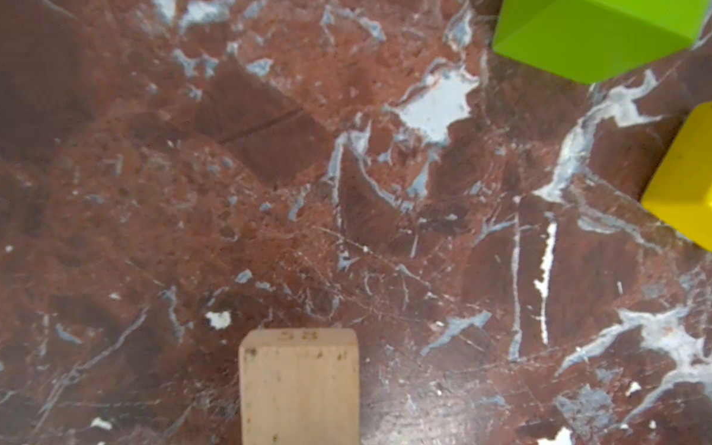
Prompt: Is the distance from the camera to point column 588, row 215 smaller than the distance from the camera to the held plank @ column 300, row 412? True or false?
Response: False.

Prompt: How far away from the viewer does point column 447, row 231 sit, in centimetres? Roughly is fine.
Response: 11 cm.

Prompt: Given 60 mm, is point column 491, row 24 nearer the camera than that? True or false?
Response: False.

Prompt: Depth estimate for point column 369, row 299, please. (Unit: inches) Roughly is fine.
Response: 4 in.

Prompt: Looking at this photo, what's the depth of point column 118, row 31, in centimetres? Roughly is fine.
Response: 10 cm.

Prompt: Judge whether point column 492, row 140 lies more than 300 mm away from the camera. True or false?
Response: False.

